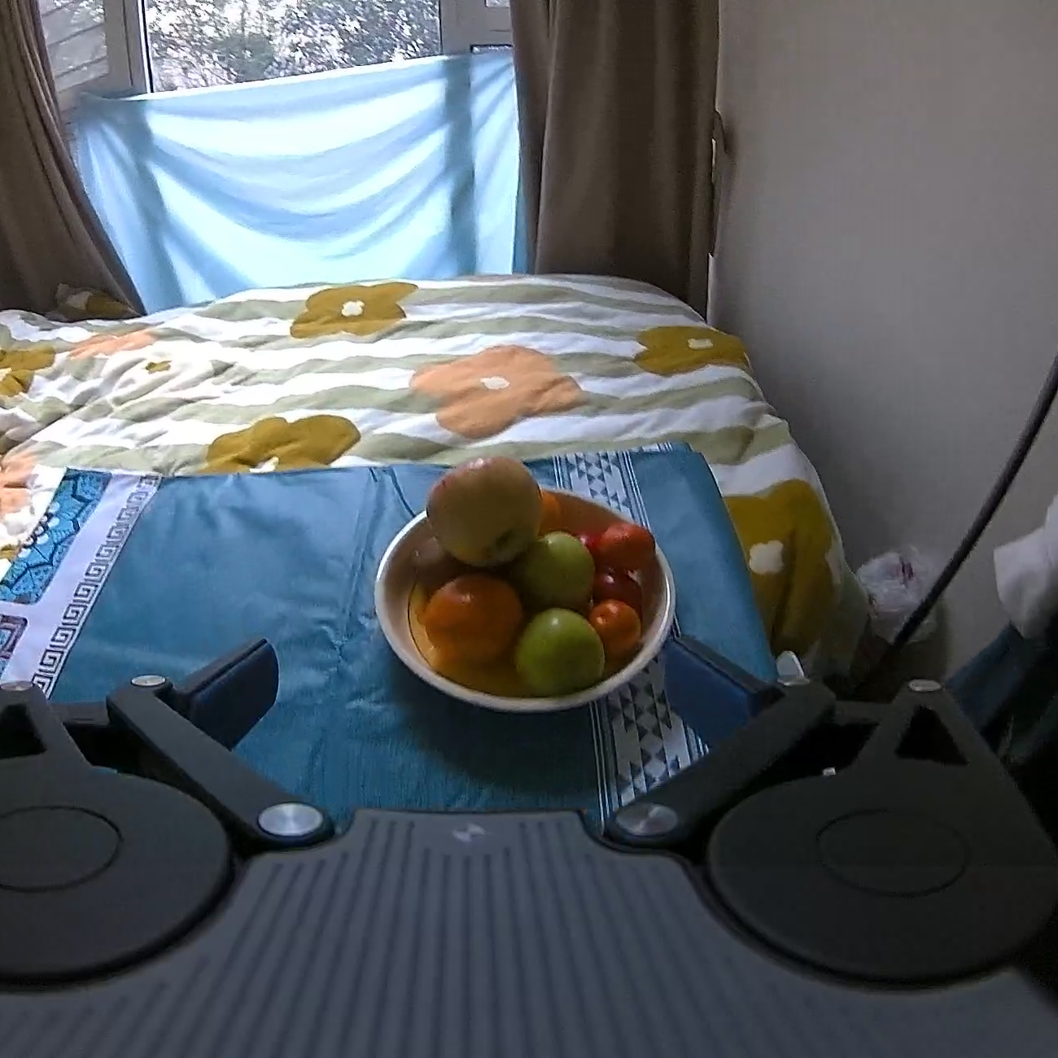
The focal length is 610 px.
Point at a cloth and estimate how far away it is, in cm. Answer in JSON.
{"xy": [614, 79], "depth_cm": 118.0}
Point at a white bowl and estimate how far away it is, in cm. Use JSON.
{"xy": [397, 574], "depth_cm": 42.7}
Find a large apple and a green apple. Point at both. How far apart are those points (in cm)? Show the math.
Large apple: at (483, 512), depth ≈ 37.1 cm
Green apple: at (560, 648), depth ≈ 34.2 cm
Gap in the image plane ≈ 9.0 cm
Depth gap = 37.1 − 34.2 = 2.9 cm
Straight-line distance = √(gap in the image plane² + depth gap²) = √(9.0² + 2.9²) = 9.5 cm
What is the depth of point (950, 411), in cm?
66.3
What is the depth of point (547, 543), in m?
0.40
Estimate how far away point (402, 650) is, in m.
0.36
